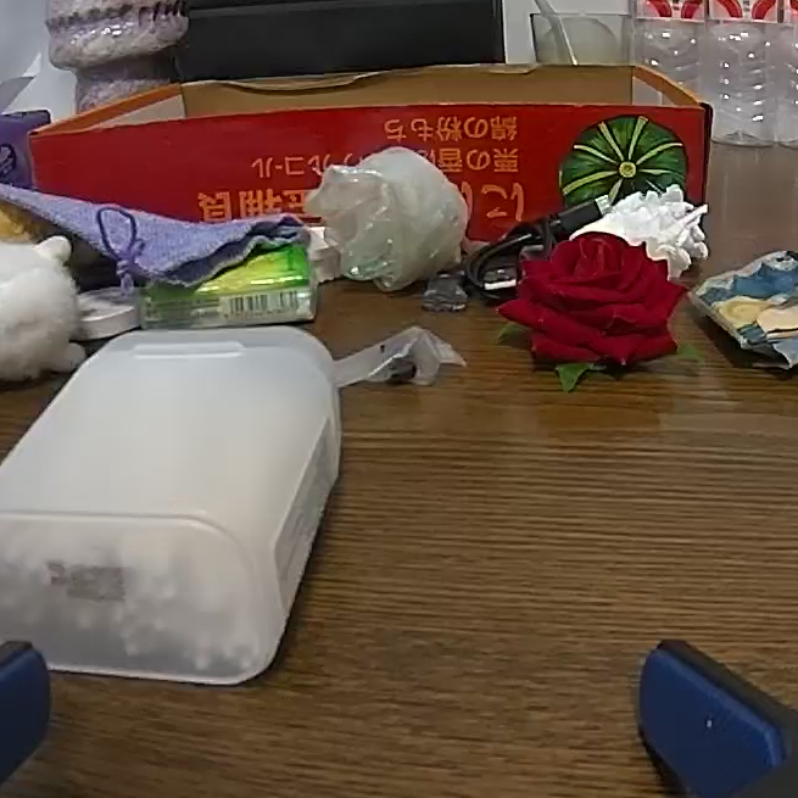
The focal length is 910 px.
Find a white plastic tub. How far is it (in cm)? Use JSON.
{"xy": [144, 535], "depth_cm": 15.9}
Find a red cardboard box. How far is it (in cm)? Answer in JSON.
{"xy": [515, 133], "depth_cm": 38.6}
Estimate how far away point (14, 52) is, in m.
0.874
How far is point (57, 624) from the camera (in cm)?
17.2
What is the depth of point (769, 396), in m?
0.268
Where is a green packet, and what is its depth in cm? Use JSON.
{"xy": [272, 288], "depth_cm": 33.8}
